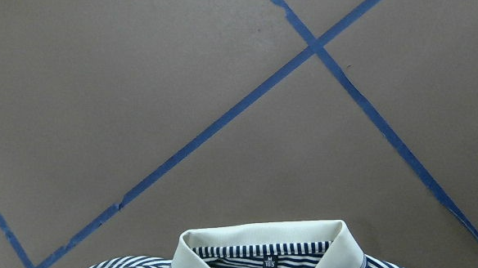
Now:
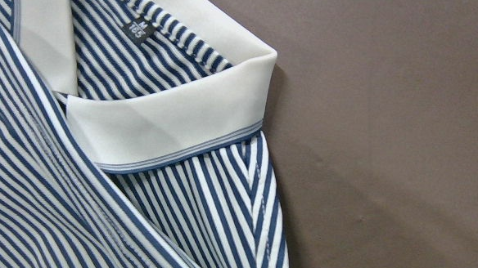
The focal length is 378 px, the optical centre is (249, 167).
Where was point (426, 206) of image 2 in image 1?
out of view
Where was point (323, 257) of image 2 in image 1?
out of view
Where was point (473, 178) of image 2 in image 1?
out of view
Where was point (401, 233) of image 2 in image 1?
out of view
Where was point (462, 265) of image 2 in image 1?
out of view
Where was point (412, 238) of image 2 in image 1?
out of view
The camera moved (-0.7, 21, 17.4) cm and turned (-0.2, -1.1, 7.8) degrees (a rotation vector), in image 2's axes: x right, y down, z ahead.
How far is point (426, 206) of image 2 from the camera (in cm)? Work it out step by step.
Match in image 1: out of view, so can't triangulate
Estimated depth ≈ 19.3 cm
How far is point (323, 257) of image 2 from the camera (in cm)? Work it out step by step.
Match in image 1: out of view, so can't triangulate
Estimated depth ≈ 20.2 cm
